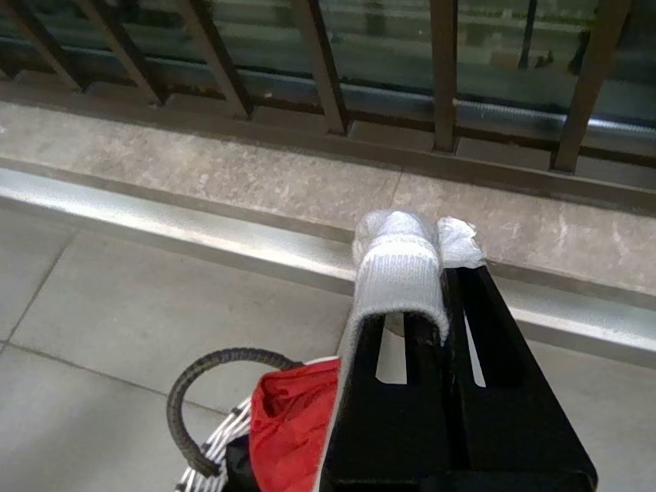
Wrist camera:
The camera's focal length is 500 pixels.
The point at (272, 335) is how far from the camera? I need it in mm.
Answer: Around 866 mm.
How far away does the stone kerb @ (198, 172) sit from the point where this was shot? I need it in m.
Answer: Roughly 0.693 m from the viewpoint.
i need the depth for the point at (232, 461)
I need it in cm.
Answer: I'd say 47.6 cm.
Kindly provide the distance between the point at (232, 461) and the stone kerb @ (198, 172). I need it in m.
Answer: ~0.381 m
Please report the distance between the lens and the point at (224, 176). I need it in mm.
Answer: I'd say 679 mm.
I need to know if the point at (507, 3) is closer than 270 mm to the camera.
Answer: no
